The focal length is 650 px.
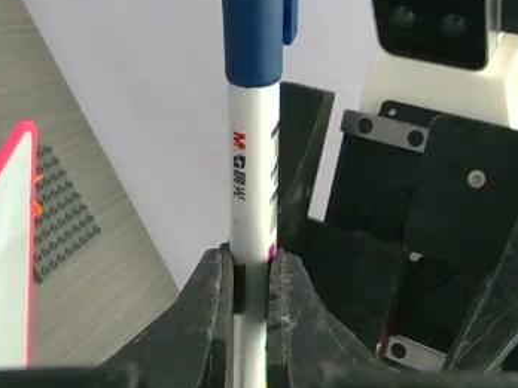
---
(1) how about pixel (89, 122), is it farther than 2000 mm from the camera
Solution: nope
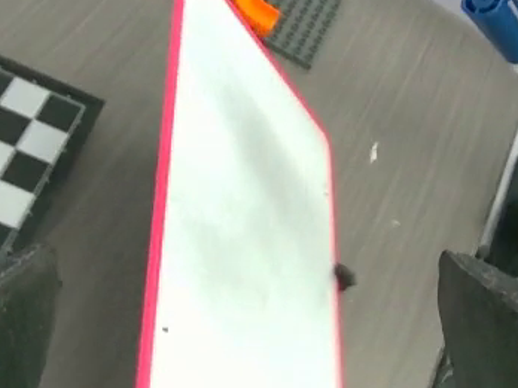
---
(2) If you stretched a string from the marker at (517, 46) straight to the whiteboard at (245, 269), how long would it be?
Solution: Estimated: 271 mm.
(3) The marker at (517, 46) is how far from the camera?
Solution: The marker at (517, 46) sits about 213 mm away.
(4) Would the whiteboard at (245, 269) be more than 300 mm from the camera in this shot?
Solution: yep
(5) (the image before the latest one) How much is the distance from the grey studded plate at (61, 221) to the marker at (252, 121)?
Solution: Close to 671 mm.
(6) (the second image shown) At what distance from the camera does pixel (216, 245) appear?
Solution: 414 mm or so.
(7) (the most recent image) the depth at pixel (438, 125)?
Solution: 789 mm from the camera.
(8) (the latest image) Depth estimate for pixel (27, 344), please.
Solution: 128 mm.
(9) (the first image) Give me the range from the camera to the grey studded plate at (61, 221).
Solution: I'd say 750 mm.
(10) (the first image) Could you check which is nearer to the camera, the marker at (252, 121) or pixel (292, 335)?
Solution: Pixel (292, 335) sits closer.
